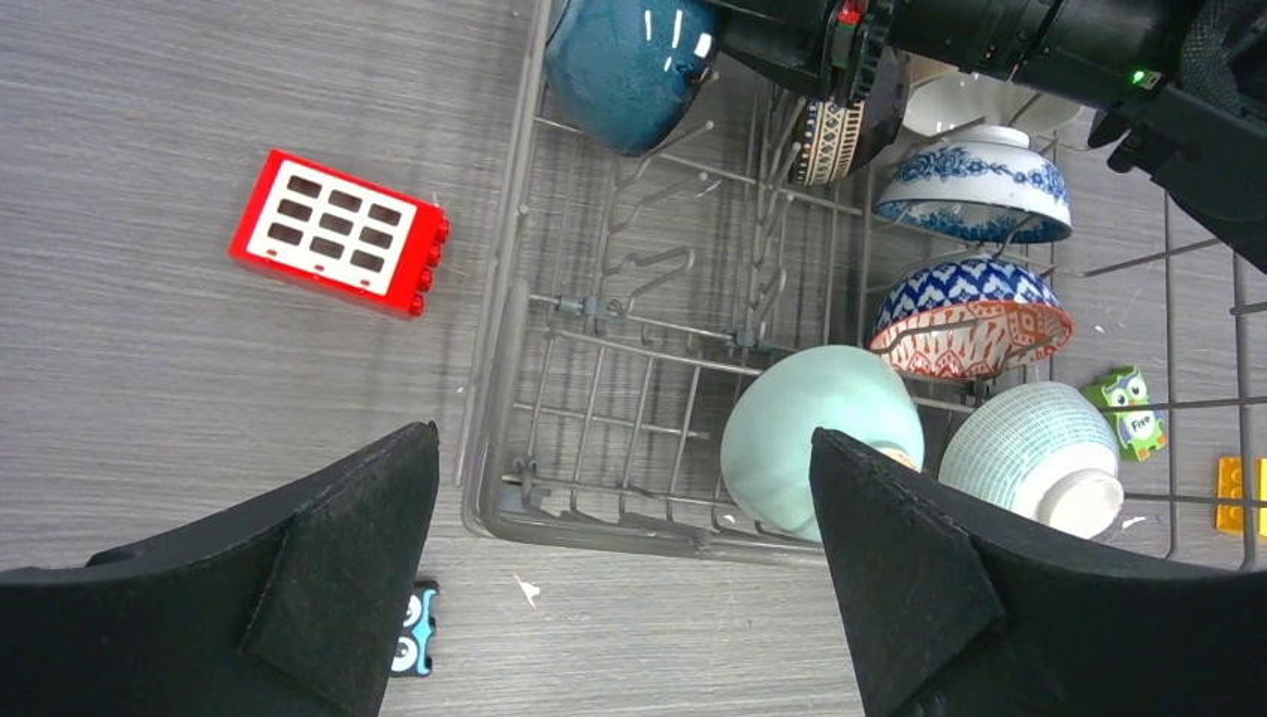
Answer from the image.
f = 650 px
<question>Say which is more distant from the camera: the yellow block or the rack.</question>
<answer>yellow block</answer>
<question>The small toy at (336,235) from the rack at (587,309), distance in inches? Digits only.</question>
<answer>5.6</answer>
<question>Hey, how wide's the small toy at (336,235) in inches? Digits only.</question>
<answer>2.6</answer>
